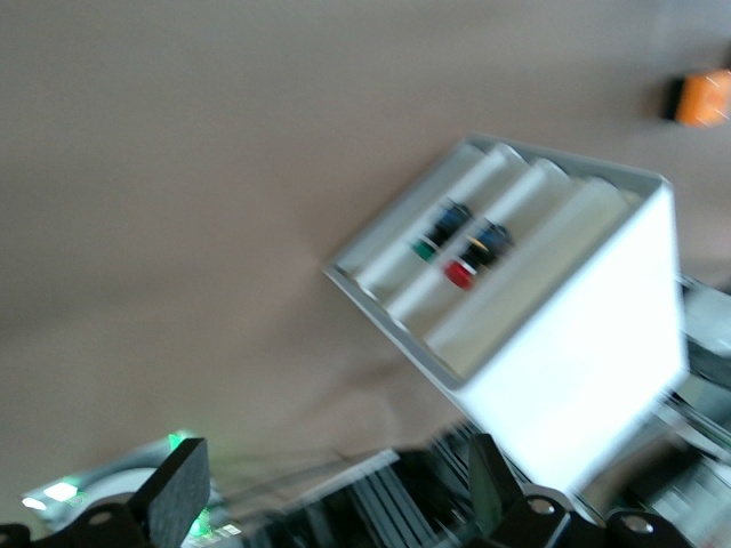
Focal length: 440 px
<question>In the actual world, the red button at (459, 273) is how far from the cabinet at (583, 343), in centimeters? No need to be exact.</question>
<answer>14 centimeters</answer>
